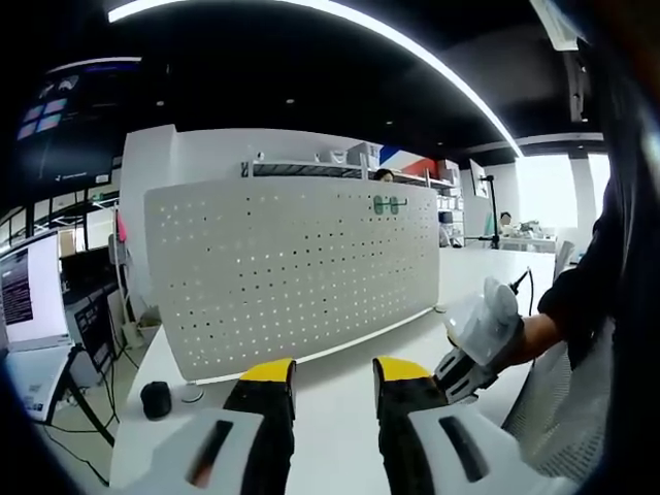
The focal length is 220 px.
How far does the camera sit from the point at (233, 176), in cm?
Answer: Around 249.2 centimeters.
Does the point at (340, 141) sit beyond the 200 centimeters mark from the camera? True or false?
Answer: True.
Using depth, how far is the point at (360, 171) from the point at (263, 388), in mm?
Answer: Around 3115 millimeters.
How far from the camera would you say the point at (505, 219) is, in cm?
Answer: Around 343.0 centimeters.
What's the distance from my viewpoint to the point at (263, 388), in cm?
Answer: Around 7.4 centimeters.
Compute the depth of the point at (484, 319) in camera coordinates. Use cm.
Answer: Around 14.9 centimeters.
